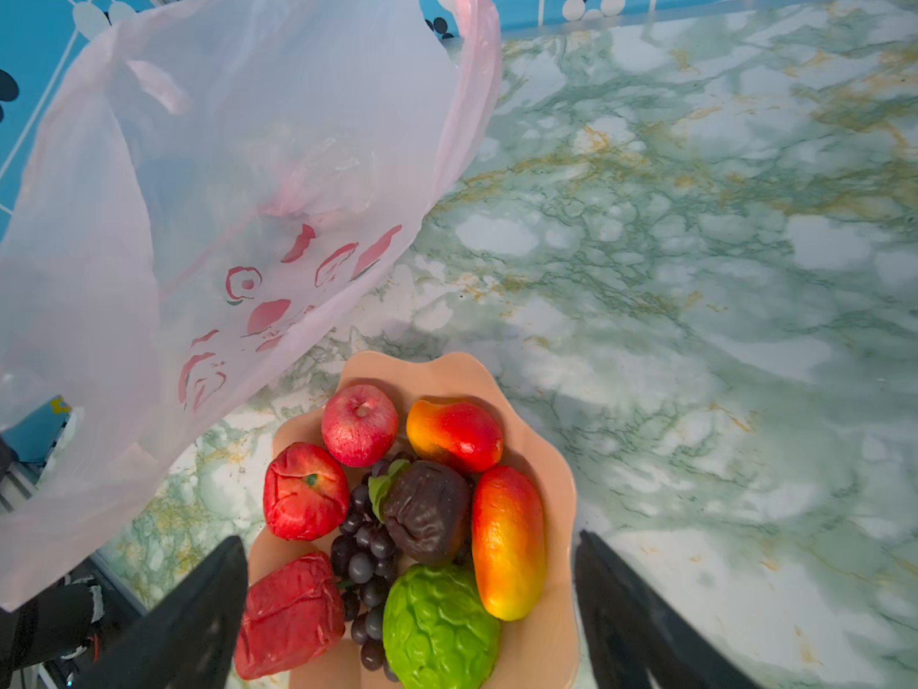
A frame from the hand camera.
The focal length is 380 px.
Relative to the gripper's fingertips, the closer of the maroon fruit at column 426, row 510 and the bowl at column 561, row 477 is the maroon fruit.
Of the green fruit at column 438, row 626 and the red fruits, the object with the larger distance to the gripper's fingertips is the red fruits.
The sideways direction that takes the gripper away from the mangoes is left.
